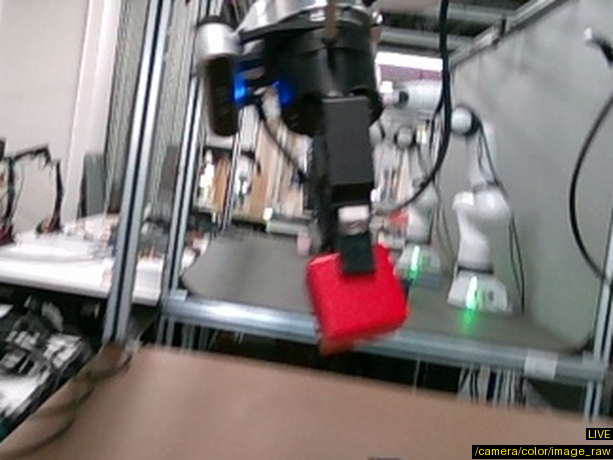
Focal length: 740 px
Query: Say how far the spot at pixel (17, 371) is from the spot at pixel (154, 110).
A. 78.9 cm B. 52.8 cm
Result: B
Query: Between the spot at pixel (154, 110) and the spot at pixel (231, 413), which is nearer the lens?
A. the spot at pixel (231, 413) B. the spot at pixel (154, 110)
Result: A
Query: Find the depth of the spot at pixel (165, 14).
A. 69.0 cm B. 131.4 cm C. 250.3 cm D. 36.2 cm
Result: B
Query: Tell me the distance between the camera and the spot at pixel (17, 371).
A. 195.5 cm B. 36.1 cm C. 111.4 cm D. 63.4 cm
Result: C
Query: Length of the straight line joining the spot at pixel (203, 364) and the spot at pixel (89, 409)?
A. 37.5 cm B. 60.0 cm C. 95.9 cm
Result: A
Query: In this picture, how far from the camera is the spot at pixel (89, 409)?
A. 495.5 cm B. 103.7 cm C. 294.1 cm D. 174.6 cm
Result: B
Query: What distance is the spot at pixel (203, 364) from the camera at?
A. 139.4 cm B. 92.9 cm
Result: A
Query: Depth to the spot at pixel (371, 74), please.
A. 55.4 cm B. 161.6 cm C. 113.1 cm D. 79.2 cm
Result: A
